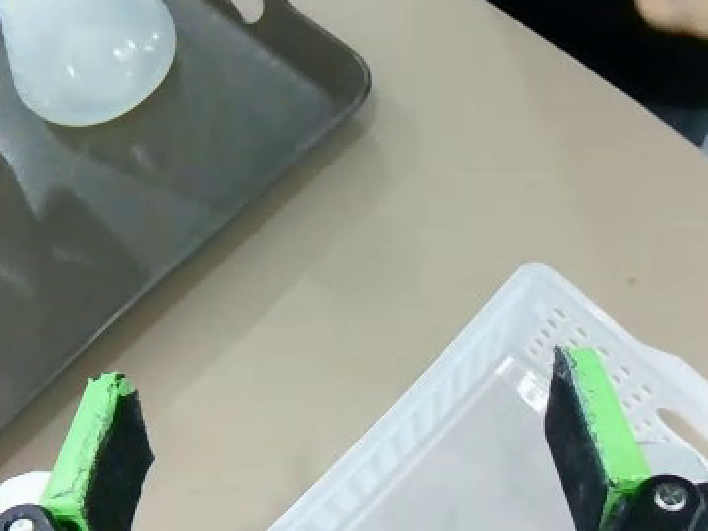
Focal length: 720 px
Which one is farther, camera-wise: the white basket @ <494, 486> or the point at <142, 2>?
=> the point at <142, 2>
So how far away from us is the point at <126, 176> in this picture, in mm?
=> approx. 391 millimetres
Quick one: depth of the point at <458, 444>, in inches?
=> approx. 13.0 inches
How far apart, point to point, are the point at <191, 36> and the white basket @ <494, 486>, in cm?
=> approx. 31.4 centimetres
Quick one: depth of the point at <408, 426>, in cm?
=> approx. 28.5 centimetres
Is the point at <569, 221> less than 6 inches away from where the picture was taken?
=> no
